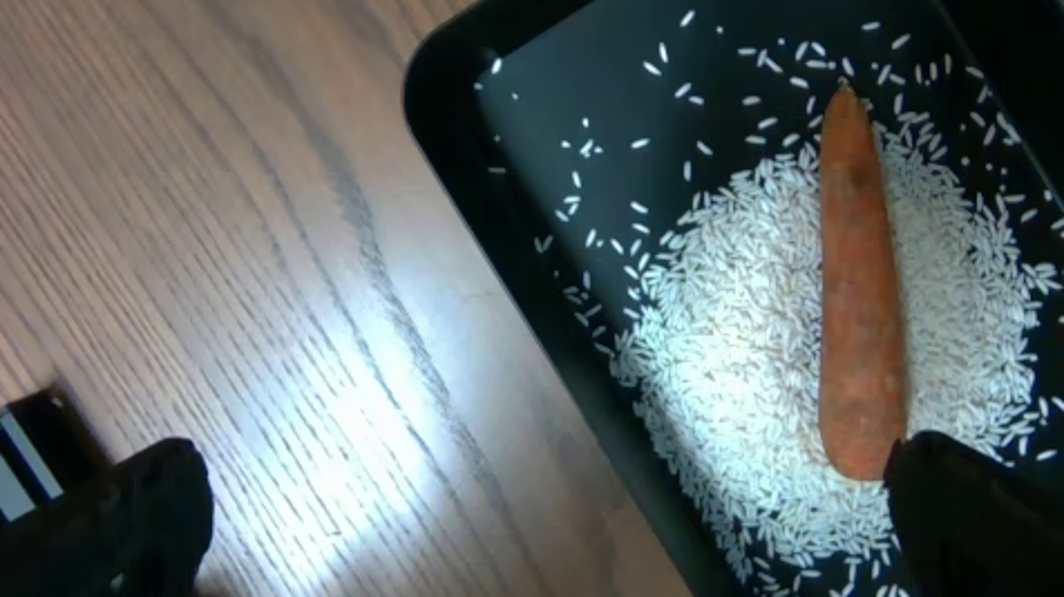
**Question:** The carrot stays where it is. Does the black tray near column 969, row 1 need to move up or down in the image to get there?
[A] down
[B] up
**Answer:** [A]

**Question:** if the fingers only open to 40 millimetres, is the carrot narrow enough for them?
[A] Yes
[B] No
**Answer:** [A]

